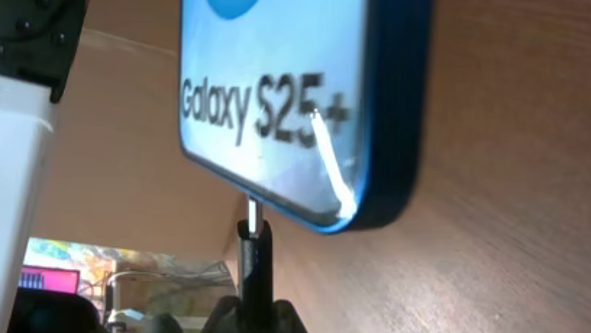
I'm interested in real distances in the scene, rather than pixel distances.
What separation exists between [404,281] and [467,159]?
13.7 cm

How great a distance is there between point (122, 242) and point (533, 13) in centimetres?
79.1

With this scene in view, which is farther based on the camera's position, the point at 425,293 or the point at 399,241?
the point at 399,241

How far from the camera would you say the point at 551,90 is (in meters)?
0.371

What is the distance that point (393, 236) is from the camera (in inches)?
20.09

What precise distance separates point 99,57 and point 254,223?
759 mm

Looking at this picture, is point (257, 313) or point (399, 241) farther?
point (399, 241)

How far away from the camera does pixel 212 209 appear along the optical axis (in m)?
0.944

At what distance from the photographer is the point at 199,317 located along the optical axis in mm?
2523

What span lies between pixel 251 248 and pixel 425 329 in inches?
15.81

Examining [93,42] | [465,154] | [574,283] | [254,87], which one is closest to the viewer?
[254,87]

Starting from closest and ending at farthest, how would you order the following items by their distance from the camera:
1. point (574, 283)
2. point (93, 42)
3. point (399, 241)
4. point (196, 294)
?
point (574, 283) → point (399, 241) → point (93, 42) → point (196, 294)

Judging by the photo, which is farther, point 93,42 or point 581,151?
point 93,42

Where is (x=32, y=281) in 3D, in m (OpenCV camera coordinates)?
(-1.329, 0.583, 2.300)

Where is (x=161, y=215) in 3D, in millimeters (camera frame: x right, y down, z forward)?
(-264, 95, 912)

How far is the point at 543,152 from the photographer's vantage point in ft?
1.211

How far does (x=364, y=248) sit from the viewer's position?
552mm

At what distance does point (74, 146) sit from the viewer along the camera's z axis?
80.1cm

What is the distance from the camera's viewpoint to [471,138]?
0.436 m

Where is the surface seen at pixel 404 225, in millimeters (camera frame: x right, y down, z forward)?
(112, 60, 497)

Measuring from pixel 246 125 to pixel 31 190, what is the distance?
21.1 centimetres

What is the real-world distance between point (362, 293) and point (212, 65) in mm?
490

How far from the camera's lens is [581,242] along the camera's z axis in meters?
0.334
